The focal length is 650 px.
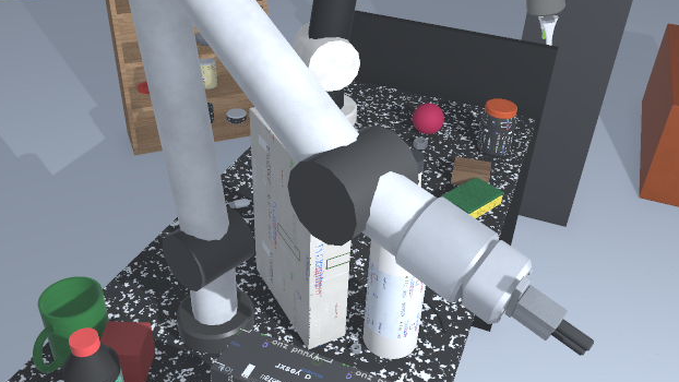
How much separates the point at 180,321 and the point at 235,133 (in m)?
1.874

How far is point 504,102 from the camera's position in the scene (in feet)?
4.298

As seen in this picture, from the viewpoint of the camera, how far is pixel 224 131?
2.711m

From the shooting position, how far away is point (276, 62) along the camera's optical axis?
0.570 m

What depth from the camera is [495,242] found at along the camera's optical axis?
505mm

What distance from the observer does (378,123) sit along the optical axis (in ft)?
4.680

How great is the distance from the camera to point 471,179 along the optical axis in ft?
4.022

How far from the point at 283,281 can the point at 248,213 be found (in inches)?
9.99

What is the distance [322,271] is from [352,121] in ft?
2.059

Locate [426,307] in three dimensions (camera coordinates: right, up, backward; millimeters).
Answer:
(129, -173, -970)

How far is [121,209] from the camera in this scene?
7.479 feet

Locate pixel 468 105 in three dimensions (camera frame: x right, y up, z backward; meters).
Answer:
(0.303, 0.200, -1.517)

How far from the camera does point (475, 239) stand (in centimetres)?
50.6

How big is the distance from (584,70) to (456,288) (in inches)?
65.62

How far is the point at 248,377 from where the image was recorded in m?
0.590

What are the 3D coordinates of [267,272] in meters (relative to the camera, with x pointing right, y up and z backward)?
(-0.106, -0.121, -0.975)
